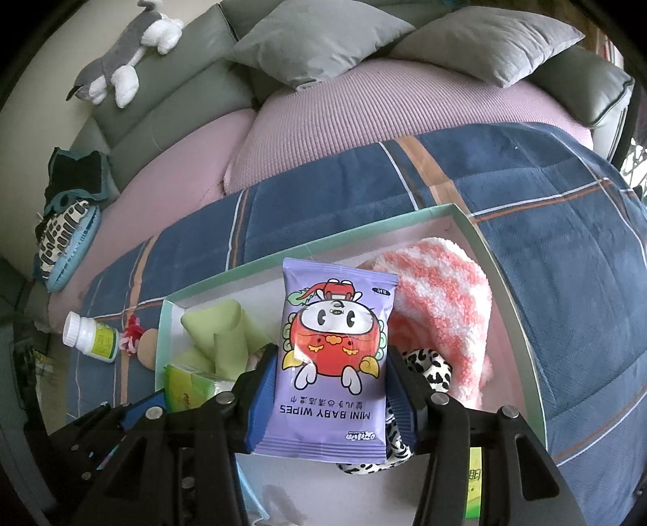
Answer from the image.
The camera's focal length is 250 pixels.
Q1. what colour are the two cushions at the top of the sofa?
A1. grey

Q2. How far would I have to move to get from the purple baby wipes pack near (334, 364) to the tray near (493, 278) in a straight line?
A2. 11.8 cm or so.

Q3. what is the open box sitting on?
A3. a blue striped blanket

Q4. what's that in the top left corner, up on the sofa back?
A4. it's a grey and white stuffed animal.

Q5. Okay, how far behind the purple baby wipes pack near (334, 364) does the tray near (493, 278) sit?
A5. My estimate is 3.5 cm.

